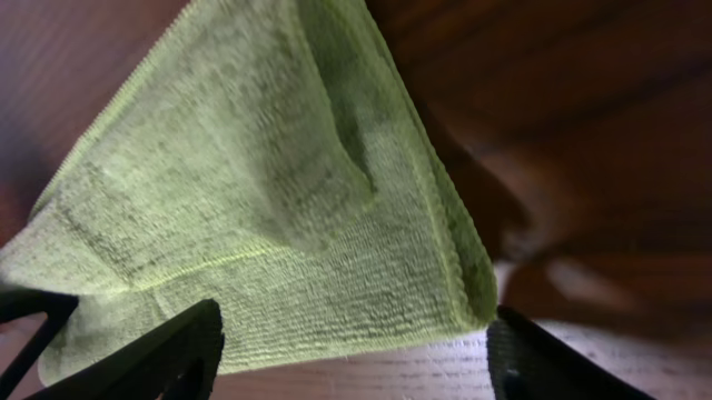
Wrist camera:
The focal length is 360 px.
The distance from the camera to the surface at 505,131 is 0.086 meters.
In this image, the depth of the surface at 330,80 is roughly 0.096 meters.
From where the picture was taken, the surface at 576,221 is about 0.083 meters away.
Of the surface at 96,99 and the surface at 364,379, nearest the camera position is the surface at 364,379.
